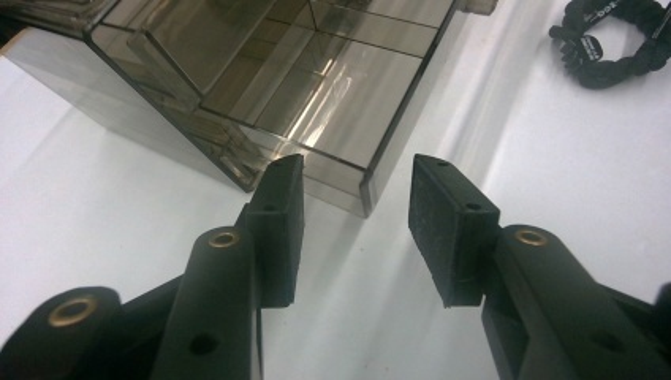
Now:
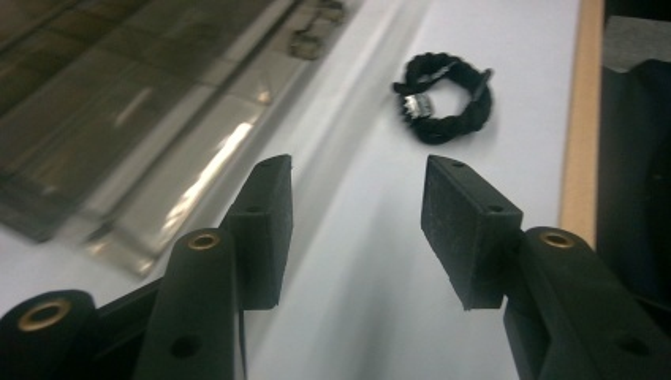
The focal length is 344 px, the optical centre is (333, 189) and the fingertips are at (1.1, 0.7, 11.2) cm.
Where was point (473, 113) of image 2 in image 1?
[655, 51]
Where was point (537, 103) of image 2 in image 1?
out of view
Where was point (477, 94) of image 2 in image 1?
[658, 28]
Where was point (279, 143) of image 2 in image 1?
[436, 98]
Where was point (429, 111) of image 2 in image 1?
[597, 54]
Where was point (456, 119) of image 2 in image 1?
[631, 60]
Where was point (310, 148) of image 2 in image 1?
[467, 100]
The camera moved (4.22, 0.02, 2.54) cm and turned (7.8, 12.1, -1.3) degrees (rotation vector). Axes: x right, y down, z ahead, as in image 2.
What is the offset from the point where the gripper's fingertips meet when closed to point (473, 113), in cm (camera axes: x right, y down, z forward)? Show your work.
Same point in image 1: (655, 51)
Lens distortion: small
Without the rotation = (655, 51) rotated by (-7.8, -12.1, 1.3) degrees = (533, 124)
Parallax in x = 533 - 473 = 60 px
Pixels from centre = 533 - 333 = 200 px
Depth = (focal length · move right - pixels from centre · move ahead) / parallax = (344 · 4.22 - 200 · 2.54) / 60 = (1451.68 - 508) / 60 = 943.68 / 60 = 15.7 cm
Right of the camera = (x - centre x) · depth / focal length = (473 - 333) · 15.7 / 344 = 6.4 cm
Down from the camera = (y - centre y) · depth / focal length = (113 - 189) · 15.7 / 344 = -3.5 cm
From the fingertips = (right, down, depth) - fingertips = (6.4, -3.5, 15.7) - (1.1, 0.7, 11.2) = (5.3, -4.2, 4.5) cm
Would closing now pinch that exact spot? no
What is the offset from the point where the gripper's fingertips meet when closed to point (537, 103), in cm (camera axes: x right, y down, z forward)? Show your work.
Same point in image 1: out of view, so can't triangulate
Depth by eye ≈ 18.0 cm
Right of the camera = (x - centre x) · depth / focal length = (537 - 333) · 18.0 / 344 = 10.7 cm
Down from the camera = (y - centre y) · depth / focal length = (103 - 189) · 18.0 / 344 = -4.5 cm
From the fingertips = (right, down, depth) - fingertips = (10.7, -4.5, 18.0) - (1.1, 0.7, 11.2) = (9.6, -5.2, 6.8) cm
Would closing now pinch that exact spot? no
